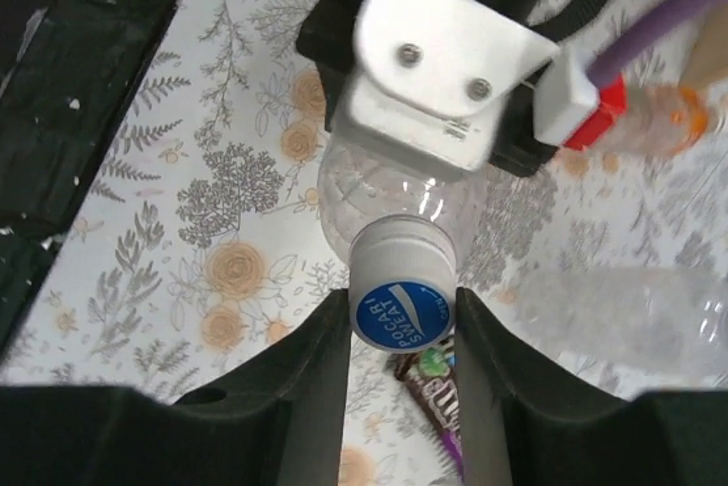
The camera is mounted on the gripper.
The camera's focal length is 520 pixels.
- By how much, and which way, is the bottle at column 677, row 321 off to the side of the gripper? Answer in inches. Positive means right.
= +6.0
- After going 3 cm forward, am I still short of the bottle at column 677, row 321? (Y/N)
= Y
